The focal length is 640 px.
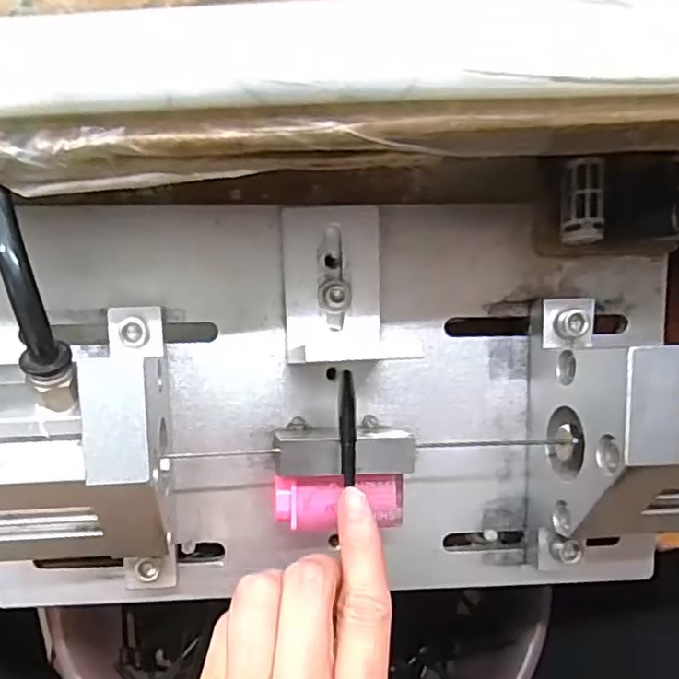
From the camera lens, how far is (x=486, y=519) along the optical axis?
0.888 ft

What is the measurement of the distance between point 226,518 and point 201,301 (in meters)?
0.09

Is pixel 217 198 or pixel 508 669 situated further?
pixel 508 669

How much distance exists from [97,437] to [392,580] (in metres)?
0.14

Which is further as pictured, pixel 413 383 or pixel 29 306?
pixel 413 383

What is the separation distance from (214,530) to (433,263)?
0.455ft

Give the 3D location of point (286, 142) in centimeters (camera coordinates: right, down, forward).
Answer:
(-1.6, -5.1, 18.2)

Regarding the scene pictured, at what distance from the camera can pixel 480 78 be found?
0.18 m

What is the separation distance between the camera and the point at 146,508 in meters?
0.19

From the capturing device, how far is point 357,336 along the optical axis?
259 mm

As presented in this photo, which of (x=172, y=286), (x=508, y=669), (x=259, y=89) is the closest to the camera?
(x=259, y=89)

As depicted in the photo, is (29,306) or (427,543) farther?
(427,543)

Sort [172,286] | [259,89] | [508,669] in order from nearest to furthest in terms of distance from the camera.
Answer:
[259,89] → [172,286] → [508,669]

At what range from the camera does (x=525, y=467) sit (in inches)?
10.75

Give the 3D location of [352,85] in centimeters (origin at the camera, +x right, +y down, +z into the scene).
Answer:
(0.2, -6.3, 17.6)

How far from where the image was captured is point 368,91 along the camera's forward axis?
177 mm

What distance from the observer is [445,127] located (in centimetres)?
18.7

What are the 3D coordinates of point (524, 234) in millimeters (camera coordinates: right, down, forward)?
(72, -39, 275)

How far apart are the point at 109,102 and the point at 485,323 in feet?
0.54

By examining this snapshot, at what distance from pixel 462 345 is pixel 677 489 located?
92mm

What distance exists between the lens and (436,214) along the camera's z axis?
0.27m

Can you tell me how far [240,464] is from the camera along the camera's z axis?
0.832 feet

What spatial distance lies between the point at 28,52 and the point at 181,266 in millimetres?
98
